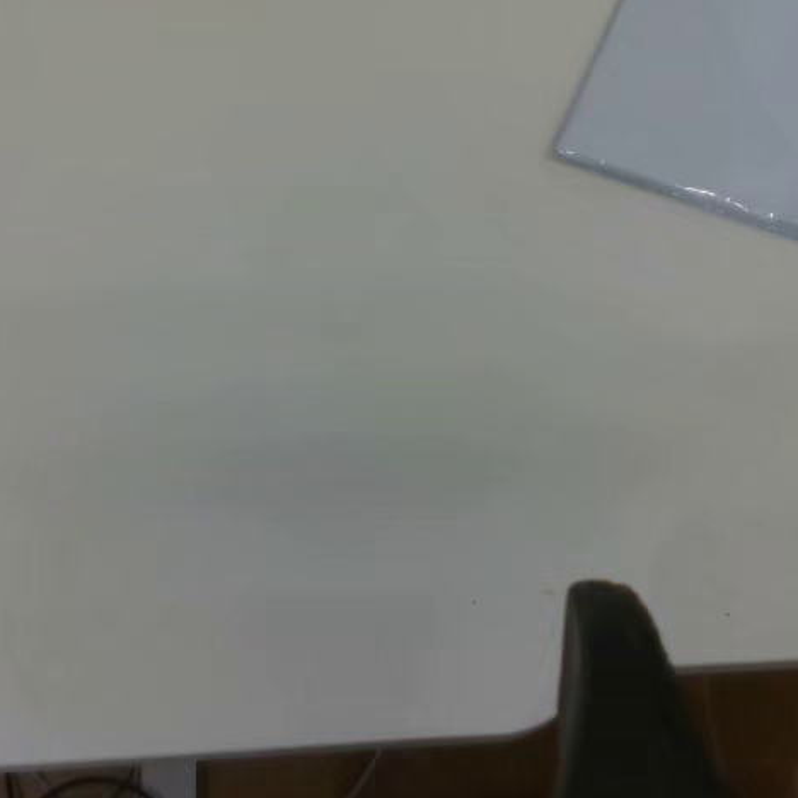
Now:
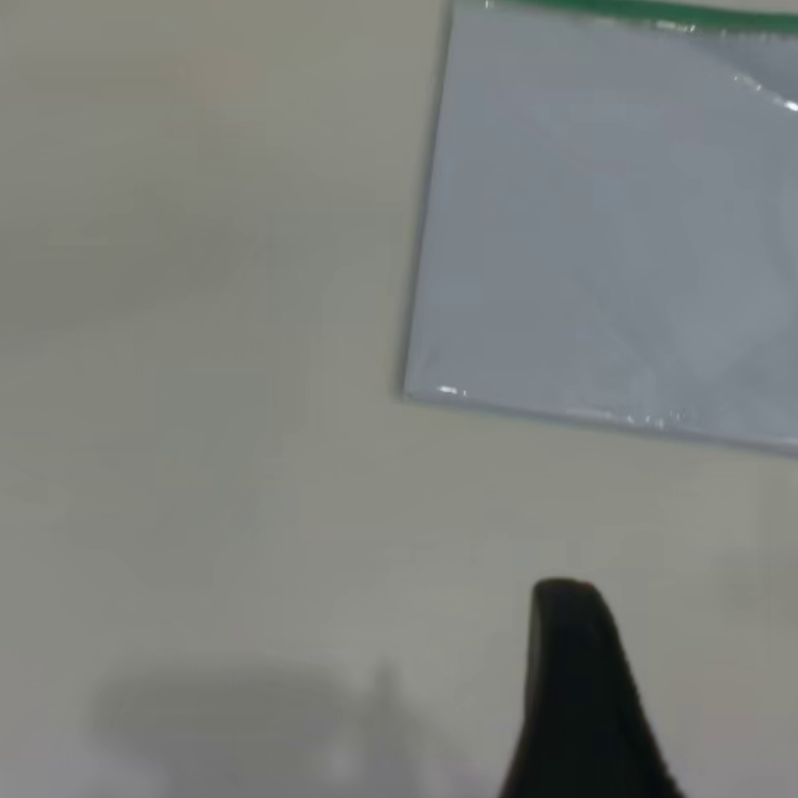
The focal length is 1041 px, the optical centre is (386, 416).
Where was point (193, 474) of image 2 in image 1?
[369, 167]
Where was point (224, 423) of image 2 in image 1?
[403, 139]
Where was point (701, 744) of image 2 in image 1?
[754, 458]
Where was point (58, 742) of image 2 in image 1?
[215, 318]
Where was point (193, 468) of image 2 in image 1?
[370, 162]
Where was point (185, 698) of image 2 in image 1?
[321, 314]
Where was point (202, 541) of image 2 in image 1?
[363, 213]
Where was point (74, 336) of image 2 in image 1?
[304, 58]
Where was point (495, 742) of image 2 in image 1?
[568, 410]
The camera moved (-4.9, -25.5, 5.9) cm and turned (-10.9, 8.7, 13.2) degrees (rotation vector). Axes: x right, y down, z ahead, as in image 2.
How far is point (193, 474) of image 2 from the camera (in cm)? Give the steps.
Same point in image 1: (369, 167)
Lens distortion: small
With the camera's turn undone = (369, 167) rotated by (10.9, -8.7, -13.2) degrees = (118, -30)
Disparity in y = -30 − 474 = -504 px
Pixels from centre = -30 − 416 = -446 px
Depth = (focal length × move down − pixels from centre × move ahead) ÷ disparity = (1041 × (-25.5) − (-446) × 5.9) ÷ (-504) = (-26545.5 − (-2631.4)) ÷ (-504) = -23914.1 ÷ (-504) = 47.4 cm
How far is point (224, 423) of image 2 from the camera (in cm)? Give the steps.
Same point in image 1: (403, 139)
Lens distortion: small
With the camera's turn undone = (403, 139) rotated by (10.9, -8.7, -13.2) degrees = (146, -69)
Disparity in y = -69 − 423 = -492 px
Pixels from centre = -69 − 416 = -485 px
Depth = (focal length × move down − pixels from centre × move ahead) ÷ disparity = (1041 × (-25.5) − (-485) × 5.9) ÷ (-492) = (-26545.5 − (-2861.5)) ÷ (-492) = -23684 ÷ (-492) = 48.1 cm
